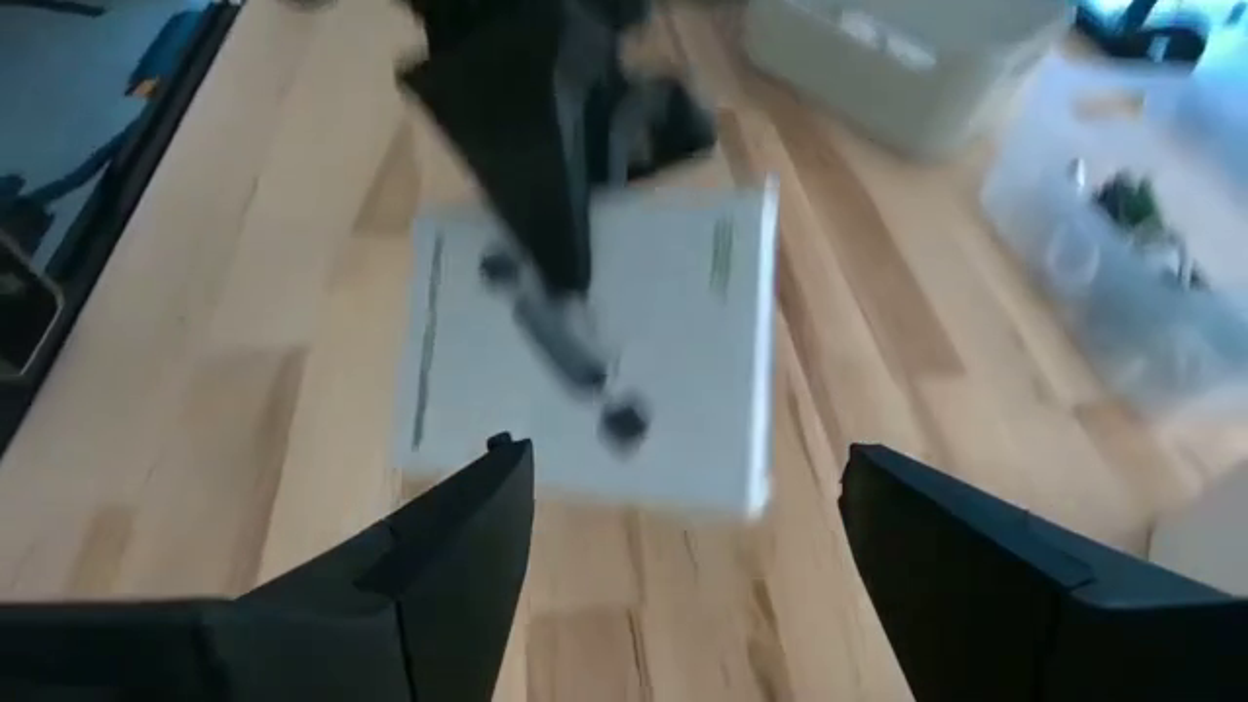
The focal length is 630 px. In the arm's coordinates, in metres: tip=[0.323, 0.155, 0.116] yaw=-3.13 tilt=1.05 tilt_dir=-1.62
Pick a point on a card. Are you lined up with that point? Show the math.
Card: pixel (585, 350)
Where the gripper would land if lowered vertically: (627, 658)
Offset right in the image ~ -0.019 m
Offset up in the image ~ 0.053 m
Image right, in the arm's axes = (cos(yaw), sin(yaw)) = (cos(-3.13), sin(-3.13)) = (-1.000, -0.012)
Image up, in the arm's axes = (-sin(yaw), cos(yaw)) = (0.012, -1.000)
Move = offset right * image right + offset up * image up = -0.019 * (-1.000, -0.012) + 0.053 * (0.012, -1.000) = (0.020, -0.053) m
Goal = tip + move = (0.323, 0.155) + (0.020, -0.053) = (0.343, 0.102) m
Length of the move = sqrt(0.020**2 + (-0.053)**2) = 0.057 m
Lined up (within 0.02 m)? 0.057 >= 0.02, so no
